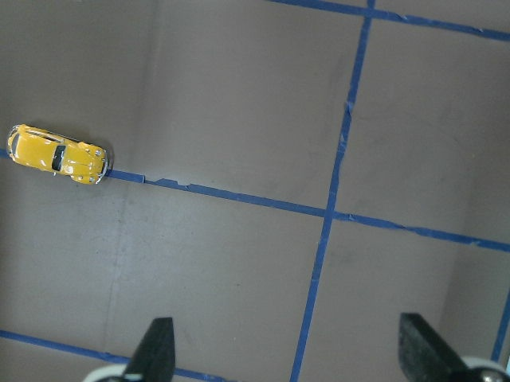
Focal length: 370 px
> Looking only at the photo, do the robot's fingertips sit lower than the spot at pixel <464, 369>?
no
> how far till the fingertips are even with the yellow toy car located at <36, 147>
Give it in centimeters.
27.1
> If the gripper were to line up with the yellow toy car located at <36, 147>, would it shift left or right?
left
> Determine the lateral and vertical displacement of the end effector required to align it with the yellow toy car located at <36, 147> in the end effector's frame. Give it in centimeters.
left: 26.4 / up: 7.8
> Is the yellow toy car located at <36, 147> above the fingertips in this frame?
yes
